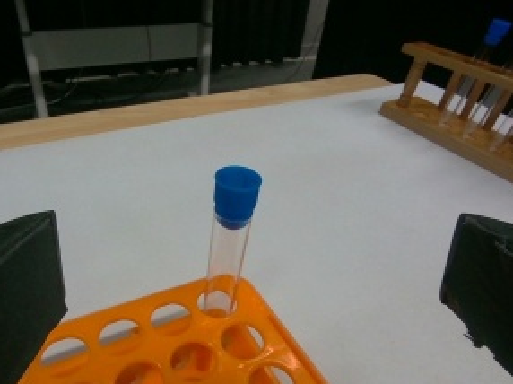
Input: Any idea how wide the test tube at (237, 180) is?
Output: ~1.5 cm
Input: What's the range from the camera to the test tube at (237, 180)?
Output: ~13.9 cm
